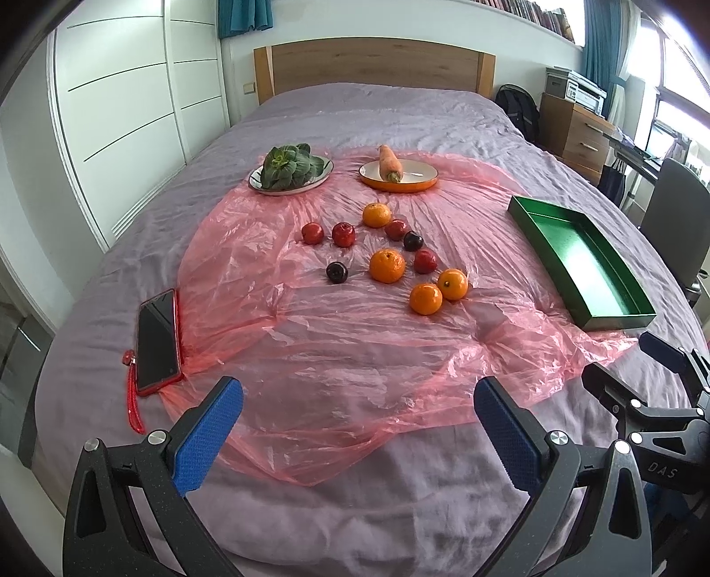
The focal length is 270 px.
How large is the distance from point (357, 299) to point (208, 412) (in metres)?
0.247

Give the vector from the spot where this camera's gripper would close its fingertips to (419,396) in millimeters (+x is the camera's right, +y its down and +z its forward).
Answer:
(56, 50, 97)

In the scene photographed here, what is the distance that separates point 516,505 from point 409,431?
0.127 metres

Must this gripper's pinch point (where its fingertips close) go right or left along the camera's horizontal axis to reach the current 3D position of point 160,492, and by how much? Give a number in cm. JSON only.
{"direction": "left", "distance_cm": 4.8}

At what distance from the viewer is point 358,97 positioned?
1117 millimetres

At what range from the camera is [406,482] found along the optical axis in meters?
0.187

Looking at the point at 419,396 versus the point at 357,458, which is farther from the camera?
the point at 419,396

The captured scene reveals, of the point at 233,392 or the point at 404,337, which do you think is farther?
the point at 404,337

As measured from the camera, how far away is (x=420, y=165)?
0.569 meters

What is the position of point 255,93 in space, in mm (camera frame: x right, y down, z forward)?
(-691, -1420, 1377)

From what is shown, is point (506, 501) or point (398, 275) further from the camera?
point (398, 275)

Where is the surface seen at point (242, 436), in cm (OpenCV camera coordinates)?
(-10.4, 12.4, 21.1)

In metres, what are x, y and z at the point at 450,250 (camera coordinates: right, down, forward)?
(0.133, -0.070, 0.367)

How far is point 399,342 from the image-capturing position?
0.276 meters

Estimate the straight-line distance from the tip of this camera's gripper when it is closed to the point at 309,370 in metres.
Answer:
0.136

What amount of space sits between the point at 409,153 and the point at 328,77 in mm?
1278

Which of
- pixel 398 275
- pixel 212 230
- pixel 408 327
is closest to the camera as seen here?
pixel 408 327

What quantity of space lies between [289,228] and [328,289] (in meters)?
0.140

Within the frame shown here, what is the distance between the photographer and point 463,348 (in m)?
0.265

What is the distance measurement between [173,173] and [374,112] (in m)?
1.010

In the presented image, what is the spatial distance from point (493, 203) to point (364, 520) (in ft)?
1.797

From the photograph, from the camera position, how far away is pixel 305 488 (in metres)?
0.188

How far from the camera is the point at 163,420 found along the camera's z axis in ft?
0.715

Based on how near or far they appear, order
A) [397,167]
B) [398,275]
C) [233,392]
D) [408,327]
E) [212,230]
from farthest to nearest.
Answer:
[397,167]
[212,230]
[398,275]
[408,327]
[233,392]

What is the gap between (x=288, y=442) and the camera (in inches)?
8.17

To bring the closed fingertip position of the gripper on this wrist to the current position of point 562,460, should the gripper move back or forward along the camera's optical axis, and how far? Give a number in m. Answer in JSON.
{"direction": "back", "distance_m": 0.080}

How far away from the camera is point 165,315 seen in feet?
1.018
